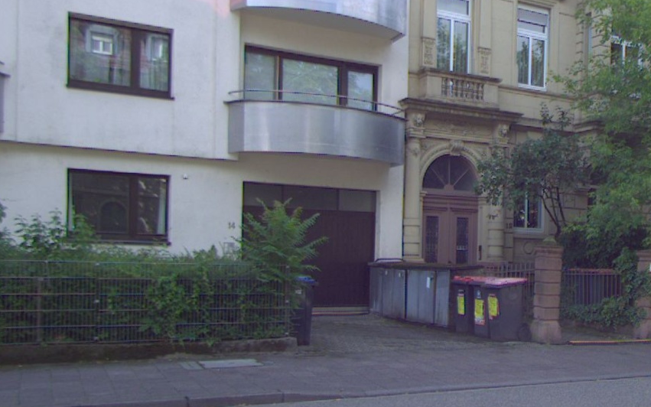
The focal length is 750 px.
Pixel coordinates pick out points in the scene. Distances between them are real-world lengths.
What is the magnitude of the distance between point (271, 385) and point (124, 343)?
2890 millimetres

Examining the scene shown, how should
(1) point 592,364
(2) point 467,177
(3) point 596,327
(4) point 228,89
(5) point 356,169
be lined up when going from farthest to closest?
1. (2) point 467,177
2. (5) point 356,169
3. (4) point 228,89
4. (3) point 596,327
5. (1) point 592,364

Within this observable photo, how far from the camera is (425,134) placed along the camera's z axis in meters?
18.8

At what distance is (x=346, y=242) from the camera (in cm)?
1814

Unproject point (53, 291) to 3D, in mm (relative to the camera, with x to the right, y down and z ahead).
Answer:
(-3448, 1123, 10527)

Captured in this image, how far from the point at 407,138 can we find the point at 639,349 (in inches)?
326

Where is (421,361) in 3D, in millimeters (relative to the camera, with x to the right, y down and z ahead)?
(1347, 2128, 10429)

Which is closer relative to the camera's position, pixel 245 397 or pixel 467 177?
pixel 245 397

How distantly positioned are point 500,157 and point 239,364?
30.3 ft

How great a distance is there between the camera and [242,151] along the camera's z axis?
56.3ft

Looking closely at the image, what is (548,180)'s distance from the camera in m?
16.6

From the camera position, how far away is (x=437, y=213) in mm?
19130

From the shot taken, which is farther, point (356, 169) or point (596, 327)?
point (356, 169)

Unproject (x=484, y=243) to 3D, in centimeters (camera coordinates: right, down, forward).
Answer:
(413, 99, 1918)

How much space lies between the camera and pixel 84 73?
16.4 metres

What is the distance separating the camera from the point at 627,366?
405 inches

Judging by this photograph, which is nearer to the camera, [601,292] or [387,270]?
[601,292]

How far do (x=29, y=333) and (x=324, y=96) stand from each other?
31.2ft

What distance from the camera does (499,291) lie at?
12.8 m

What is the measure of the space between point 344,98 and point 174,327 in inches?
353

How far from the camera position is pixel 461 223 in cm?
1967

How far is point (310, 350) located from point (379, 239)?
7193 mm

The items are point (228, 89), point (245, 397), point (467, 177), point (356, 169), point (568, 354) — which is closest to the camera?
point (245, 397)
